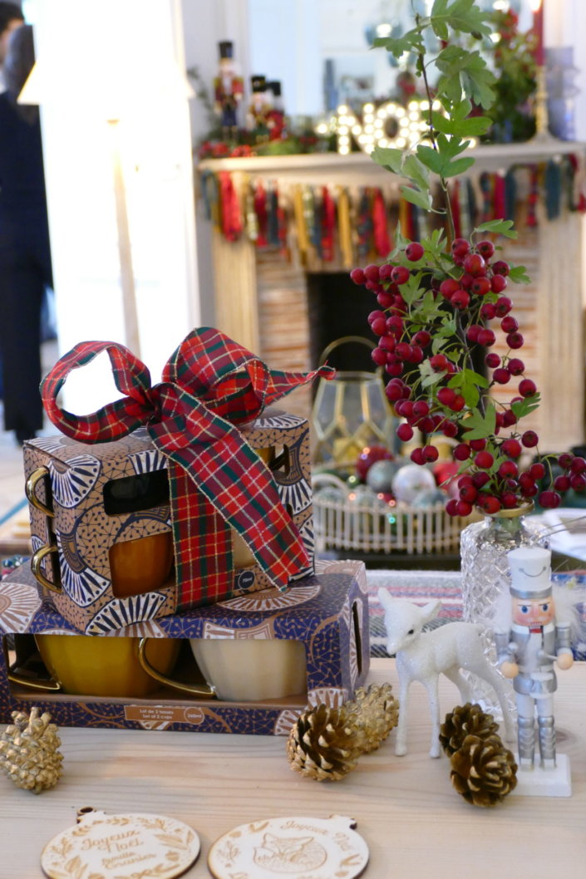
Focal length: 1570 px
How much distance lies between the amber glass cup near (x=100, y=665) and the white nutcracker figurine near (x=534, y=649), point to point? Reply in plain English.
Answer: approx 1.2 feet
depth of the patterned fan-print box near (x=135, y=526)
Reply in plain English.
Answer: The camera is 4.0 feet from the patterned fan-print box near (x=135, y=526).
Say how far the spot at (x=399, y=750) is from the patterned fan-print box near (x=135, y=526). Reply in plain English.
Answer: 0.9 feet
